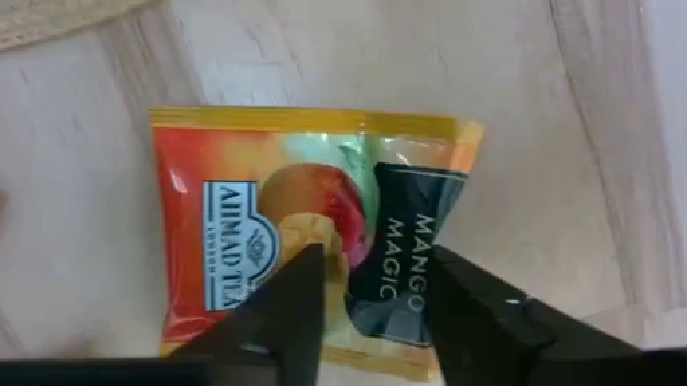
Q1. How far off is the surface at (x=623, y=0) from whoever took this picture (m)?
A1. The distance from the camera to the surface at (x=623, y=0) comes out to 0.09m.

Q2. How far off is the surface at (x=428, y=326) from whoever took this picture (m)?
A2. The distance from the camera to the surface at (x=428, y=326) comes out to 0.10m.

Q3. How far off is the surface at (x=133, y=111) from whoever took this picture (m)?
A3. The distance from the camera to the surface at (x=133, y=111) comes out to 0.10m.

Q4. How far off is the surface at (x=494, y=249) from whoever took this picture (m)?
A4. The distance from the camera to the surface at (x=494, y=249) comes out to 0.10m.

